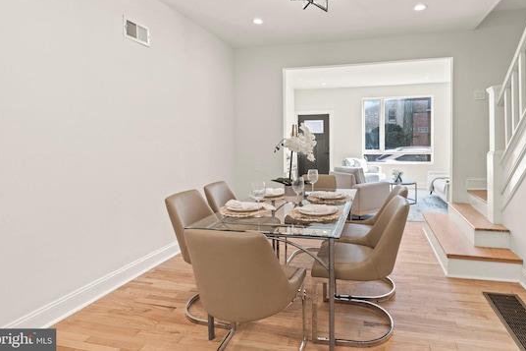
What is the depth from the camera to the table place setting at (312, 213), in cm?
208.6
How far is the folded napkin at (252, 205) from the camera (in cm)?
227.9
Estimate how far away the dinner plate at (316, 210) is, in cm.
213.3
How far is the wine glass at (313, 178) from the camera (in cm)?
269.9
